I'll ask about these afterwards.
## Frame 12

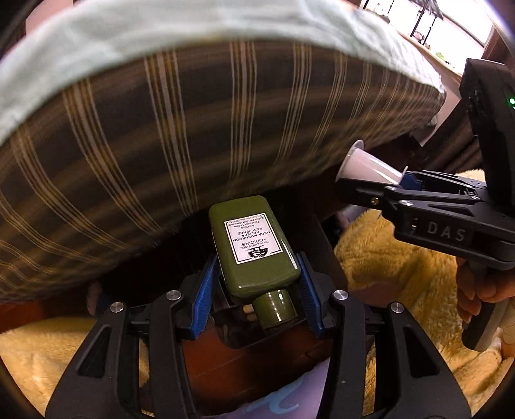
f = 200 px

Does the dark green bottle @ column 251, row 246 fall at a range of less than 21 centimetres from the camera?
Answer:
Yes
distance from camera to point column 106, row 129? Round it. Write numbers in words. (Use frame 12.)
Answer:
Six centimetres
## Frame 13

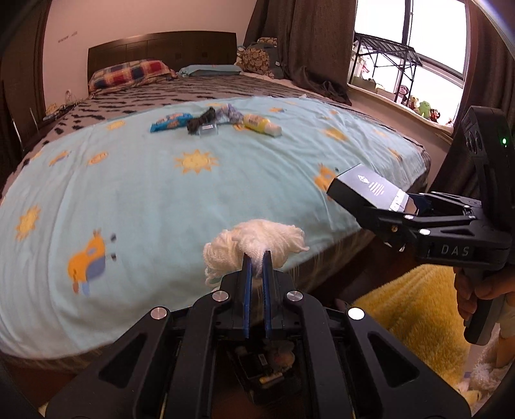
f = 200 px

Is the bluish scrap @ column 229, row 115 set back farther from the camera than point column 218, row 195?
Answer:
Yes
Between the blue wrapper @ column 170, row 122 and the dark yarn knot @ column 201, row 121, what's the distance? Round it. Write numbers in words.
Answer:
Eight centimetres
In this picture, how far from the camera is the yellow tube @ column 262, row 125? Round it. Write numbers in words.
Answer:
Thirty-four centimetres
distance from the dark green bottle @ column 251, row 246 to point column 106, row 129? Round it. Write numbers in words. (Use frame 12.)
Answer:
Nine centimetres
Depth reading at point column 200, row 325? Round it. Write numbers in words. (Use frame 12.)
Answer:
Seven centimetres
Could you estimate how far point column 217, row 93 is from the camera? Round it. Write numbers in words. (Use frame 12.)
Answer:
Nine centimetres
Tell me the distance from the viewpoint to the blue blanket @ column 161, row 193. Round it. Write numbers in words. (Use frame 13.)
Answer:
Twenty centimetres
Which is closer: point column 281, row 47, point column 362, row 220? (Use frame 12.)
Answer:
Point column 281, row 47
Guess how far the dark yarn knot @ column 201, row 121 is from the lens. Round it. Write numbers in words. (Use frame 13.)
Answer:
Thirty-two centimetres
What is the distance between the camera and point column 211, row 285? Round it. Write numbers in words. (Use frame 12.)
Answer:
Ten centimetres
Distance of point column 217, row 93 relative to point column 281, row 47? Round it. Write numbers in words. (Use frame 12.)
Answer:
Four centimetres
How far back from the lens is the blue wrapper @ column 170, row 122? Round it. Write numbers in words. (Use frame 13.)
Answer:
Thirty-five centimetres
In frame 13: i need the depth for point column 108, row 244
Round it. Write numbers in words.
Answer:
Fourteen centimetres
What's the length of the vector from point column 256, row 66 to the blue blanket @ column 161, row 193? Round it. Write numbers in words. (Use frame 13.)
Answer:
One hundred eighty-seven centimetres
